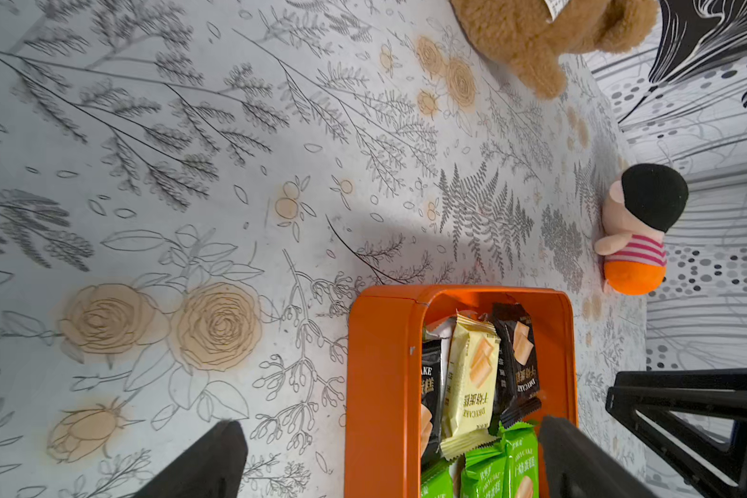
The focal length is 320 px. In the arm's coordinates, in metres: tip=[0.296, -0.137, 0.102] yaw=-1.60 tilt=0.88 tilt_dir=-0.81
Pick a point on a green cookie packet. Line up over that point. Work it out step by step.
Green cookie packet: pixel (435, 475)
Where the gripper would land: (266, 371)
Offset right in the image ≈ 0.095 m
Offset up in the image ≈ -0.067 m
Image right, in the arm's axes = (cos(yaw), sin(yaw)) = (cos(-1.60), sin(-1.60)) = (-0.029, -1.000)
Image up, in the arm's axes = (-sin(yaw), cos(yaw)) = (1.000, -0.029)
Move = offset right × image right + offset up × image up = 0.095 × (-0.029, -1.000) + (-0.067) × (1.000, -0.029) = (-0.070, -0.093) m
New position = tip + move = (0.296, -0.137) + (-0.070, -0.093) = (0.226, -0.230) m
Length of the move = √((-0.070)² + (-0.093)²) = 0.116 m
Lined up to begin with (within 0.02 m)? 0.116 ≥ 0.02, so no
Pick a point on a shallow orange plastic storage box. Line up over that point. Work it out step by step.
Shallow orange plastic storage box: pixel (391, 312)
Where the gripper would land: (266, 371)
Offset right in the image ≈ 0.050 m
Offset up in the image ≈ 0.028 m
Image right, in the arm's axes = (cos(yaw), sin(yaw)) = (cos(-1.60), sin(-1.60)) = (-0.029, -1.000)
Image up, in the arm's axes = (-sin(yaw), cos(yaw)) = (1.000, -0.029)
Move = offset right × image right + offset up × image up = 0.050 × (-0.029, -1.000) + 0.028 × (1.000, -0.029) = (0.027, -0.051) m
New position = tip + move = (0.296, -0.137) + (0.027, -0.051) = (0.323, -0.188) m
Length of the move = √(0.027² + (-0.051)²) = 0.058 m
Lined up to begin with (within 0.02 m)? 0.058 ≥ 0.02, so no
